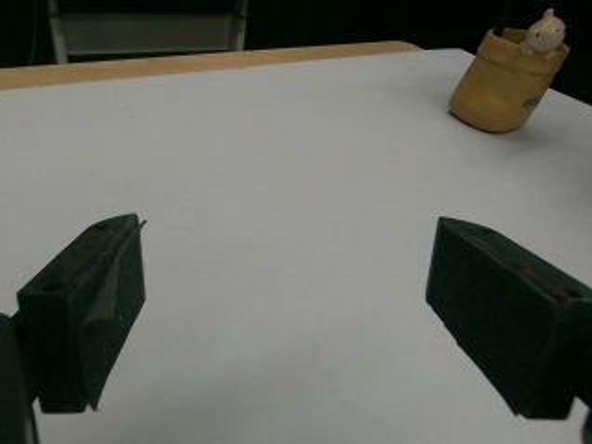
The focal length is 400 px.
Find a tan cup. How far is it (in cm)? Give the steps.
Location: (509, 76)
Endpoints: (474, 59), (539, 97)
Span in pixels = sqrt((539 - 474)^2 + (97 - 59)^2) = 75 px
True span: about 7.0 cm
Distance from the camera = focal length * true span / span in pixels = 400 * 7.0 / 75 = 37.3 cm
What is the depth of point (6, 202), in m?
0.234
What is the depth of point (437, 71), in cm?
52.5
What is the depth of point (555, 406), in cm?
7.0
